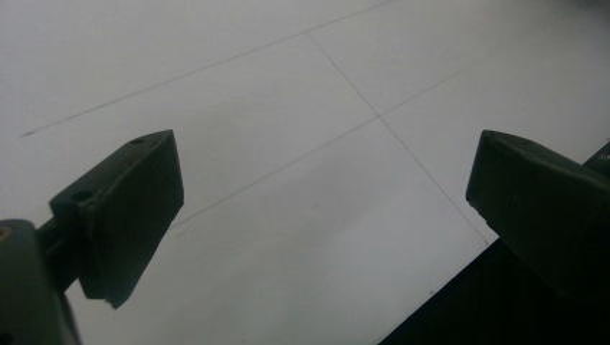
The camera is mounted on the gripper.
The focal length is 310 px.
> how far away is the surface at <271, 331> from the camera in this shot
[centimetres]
about 15.3 centimetres
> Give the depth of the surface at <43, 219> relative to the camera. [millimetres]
about 159 millimetres
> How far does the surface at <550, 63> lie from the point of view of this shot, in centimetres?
about 27.2 centimetres
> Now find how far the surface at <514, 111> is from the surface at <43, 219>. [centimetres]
about 31.6 centimetres
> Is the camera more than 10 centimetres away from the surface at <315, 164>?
yes
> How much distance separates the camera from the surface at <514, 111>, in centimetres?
about 24.1 centimetres
